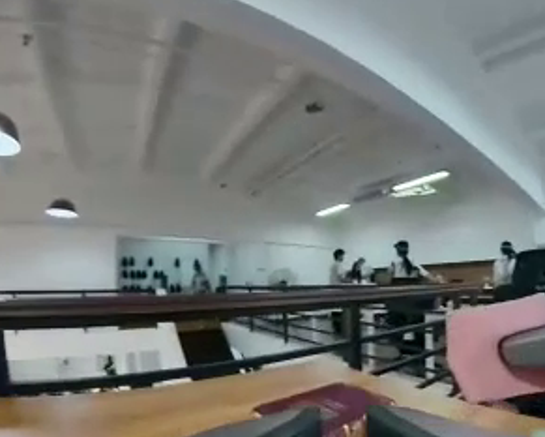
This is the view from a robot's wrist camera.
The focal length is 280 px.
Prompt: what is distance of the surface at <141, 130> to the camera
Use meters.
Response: 4.43

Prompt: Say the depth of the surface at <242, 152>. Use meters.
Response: 4.88

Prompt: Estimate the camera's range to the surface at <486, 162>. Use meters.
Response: 2.10

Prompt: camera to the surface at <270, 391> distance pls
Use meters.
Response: 0.60

